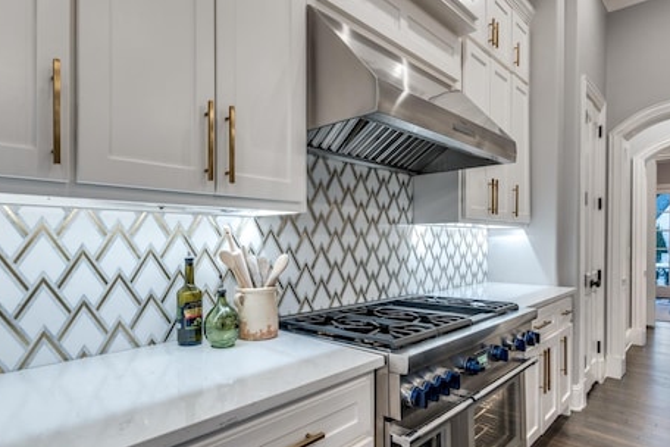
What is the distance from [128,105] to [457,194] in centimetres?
181

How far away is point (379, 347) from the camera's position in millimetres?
1379

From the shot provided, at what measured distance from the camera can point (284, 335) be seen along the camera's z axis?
1.55 m

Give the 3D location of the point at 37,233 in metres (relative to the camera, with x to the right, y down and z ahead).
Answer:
(-0.83, 0.03, 1.15)

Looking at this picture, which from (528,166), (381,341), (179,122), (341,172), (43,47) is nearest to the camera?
(43,47)

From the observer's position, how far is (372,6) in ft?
5.88

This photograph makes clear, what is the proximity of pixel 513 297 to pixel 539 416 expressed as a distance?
0.68m

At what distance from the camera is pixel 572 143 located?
3.34 meters

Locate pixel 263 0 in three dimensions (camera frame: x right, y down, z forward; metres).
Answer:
(-0.22, -0.69, 1.36)

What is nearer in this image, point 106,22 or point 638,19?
point 106,22

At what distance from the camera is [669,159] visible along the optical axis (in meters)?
9.11

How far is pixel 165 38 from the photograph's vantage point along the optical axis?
1.10 meters

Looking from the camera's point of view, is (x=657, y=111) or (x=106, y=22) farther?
(x=657, y=111)

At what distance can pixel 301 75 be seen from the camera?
4.89 ft

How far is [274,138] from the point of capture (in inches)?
54.0

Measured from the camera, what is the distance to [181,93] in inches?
44.3

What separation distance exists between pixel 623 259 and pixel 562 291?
83.4 inches

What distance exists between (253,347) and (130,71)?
87 cm

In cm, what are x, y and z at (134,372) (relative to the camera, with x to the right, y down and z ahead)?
(-54, 40, 111)

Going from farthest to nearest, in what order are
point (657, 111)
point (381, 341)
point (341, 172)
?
point (657, 111)
point (341, 172)
point (381, 341)

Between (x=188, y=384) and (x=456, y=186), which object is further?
(x=456, y=186)

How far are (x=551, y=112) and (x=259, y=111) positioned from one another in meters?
2.66

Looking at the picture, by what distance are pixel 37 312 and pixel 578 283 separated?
3352mm
